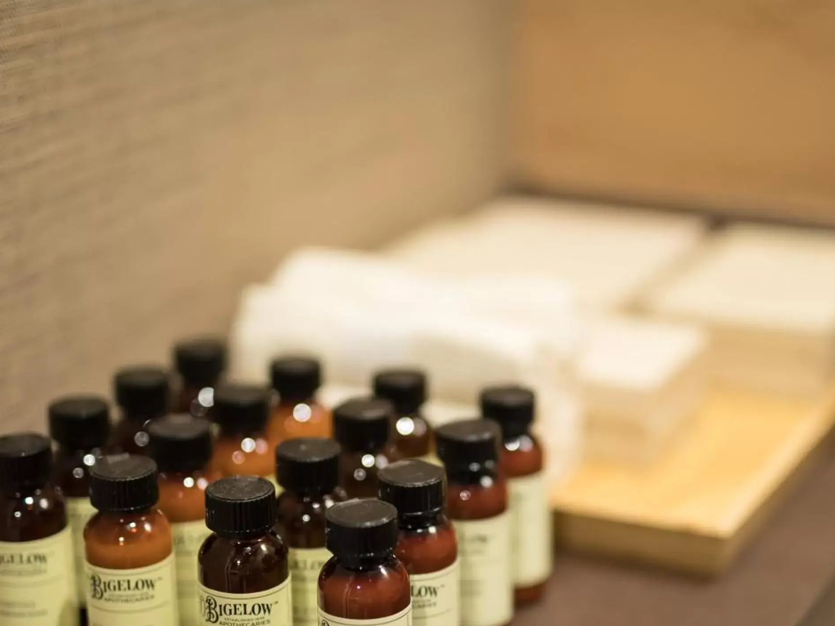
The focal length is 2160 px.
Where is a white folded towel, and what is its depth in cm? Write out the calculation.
Position in the image: (558, 245)
Endpoints: (391, 245), (694, 248)
Apparent size = sqrt((694 - 391)**2 + (248 - 245)**2) = 303 px
Actual size ~ 16.0 cm
Depth = focal length * actual size / apparent size = 2160 * 16.0 / 303 = 114.1 cm
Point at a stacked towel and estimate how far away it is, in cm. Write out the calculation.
Position in the image: (420, 334)
Endpoints: (244, 297), (574, 364)
Apparent size = sqrt((574 - 244)**2 + (364 - 297)**2) = 337 px
Actual size ~ 14.6 cm
Depth = focal length * actual size / apparent size = 2160 * 14.6 / 337 = 93.6 cm
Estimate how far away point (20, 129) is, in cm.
84.8
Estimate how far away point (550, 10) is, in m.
1.234
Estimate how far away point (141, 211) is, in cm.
92.7
